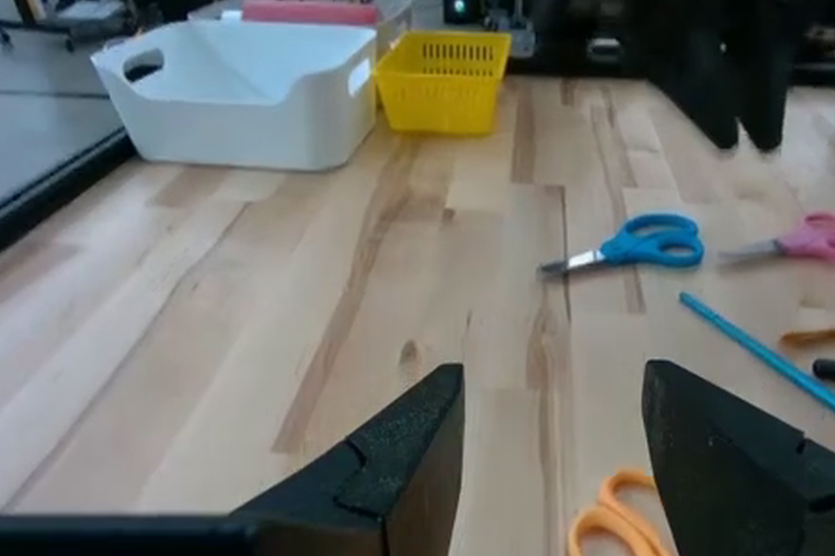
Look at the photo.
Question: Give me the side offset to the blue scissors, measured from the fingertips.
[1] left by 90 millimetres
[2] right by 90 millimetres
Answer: 2

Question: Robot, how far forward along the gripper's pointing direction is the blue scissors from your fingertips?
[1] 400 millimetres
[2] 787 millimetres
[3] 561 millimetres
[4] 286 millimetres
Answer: 4

